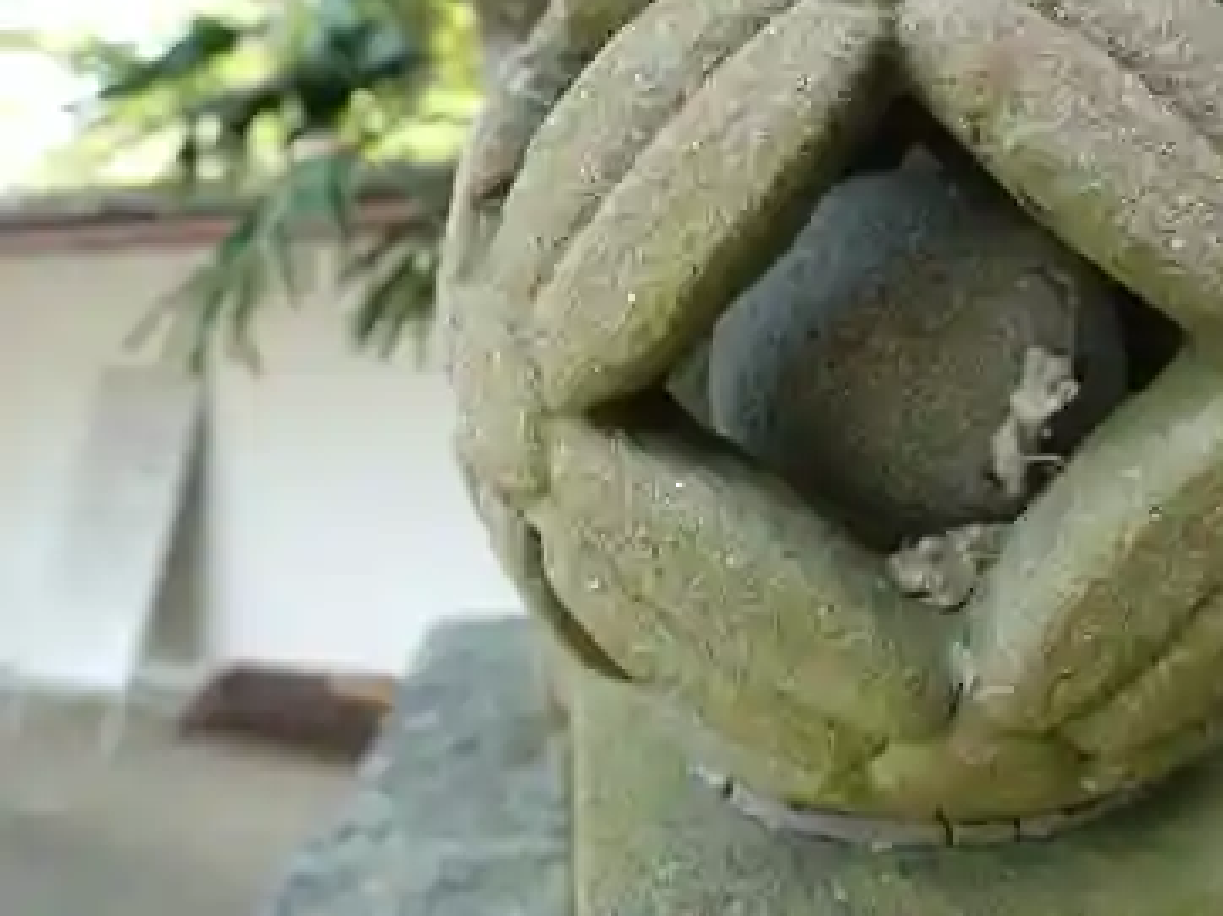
<question>The stone ball at column 910, row 349 width? No need to be exact. Tell me briefly.</question>
<answer>The physical width of the stone ball at column 910, row 349 comes out to 90 millimeters.</answer>
